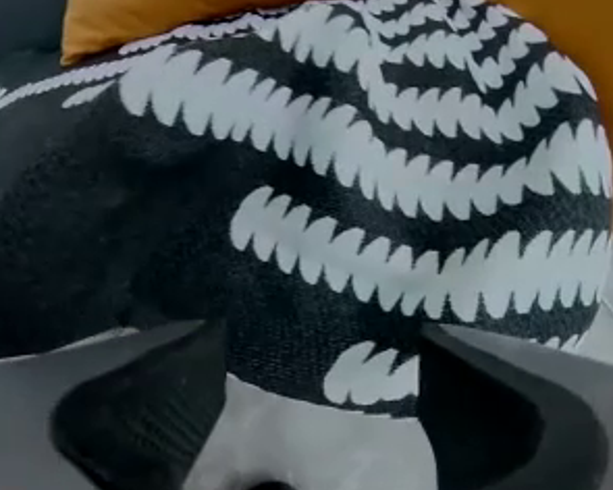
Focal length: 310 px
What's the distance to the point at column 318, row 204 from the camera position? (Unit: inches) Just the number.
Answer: 7.1
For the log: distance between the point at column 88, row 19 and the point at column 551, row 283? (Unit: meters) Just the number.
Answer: 0.549
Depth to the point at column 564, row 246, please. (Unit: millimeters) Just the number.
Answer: 141
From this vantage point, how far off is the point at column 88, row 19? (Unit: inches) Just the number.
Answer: 11.8
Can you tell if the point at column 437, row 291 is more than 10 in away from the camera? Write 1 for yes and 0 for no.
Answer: 0
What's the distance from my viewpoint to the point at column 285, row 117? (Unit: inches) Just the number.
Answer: 6.9
